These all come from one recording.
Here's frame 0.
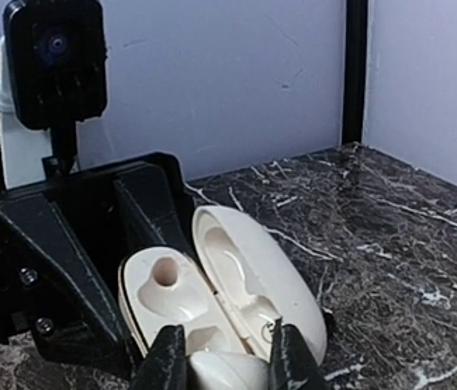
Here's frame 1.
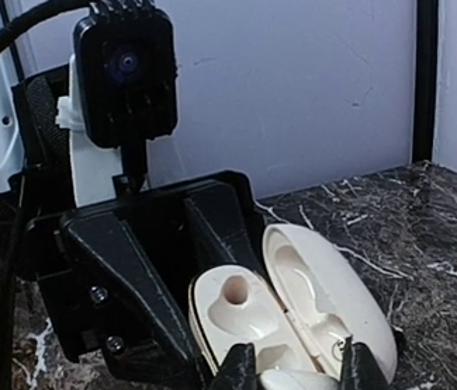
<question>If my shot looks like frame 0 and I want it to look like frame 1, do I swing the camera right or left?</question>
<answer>left</answer>
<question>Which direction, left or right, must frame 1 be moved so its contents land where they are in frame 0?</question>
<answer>left</answer>
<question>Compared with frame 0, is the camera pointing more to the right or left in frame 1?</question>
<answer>left</answer>
